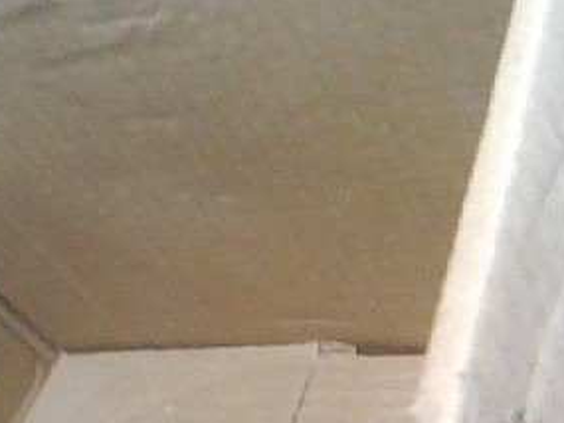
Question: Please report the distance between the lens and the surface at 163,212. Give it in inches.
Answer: 14.7 inches.

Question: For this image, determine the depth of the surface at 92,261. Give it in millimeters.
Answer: It's about 414 millimeters away.

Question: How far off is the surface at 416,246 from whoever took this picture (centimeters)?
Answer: It's about 33.2 centimeters away.

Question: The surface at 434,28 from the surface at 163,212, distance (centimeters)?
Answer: 14.5 centimeters

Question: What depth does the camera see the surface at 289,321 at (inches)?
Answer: Maybe 16.0 inches.

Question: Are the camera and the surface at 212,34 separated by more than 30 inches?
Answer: no

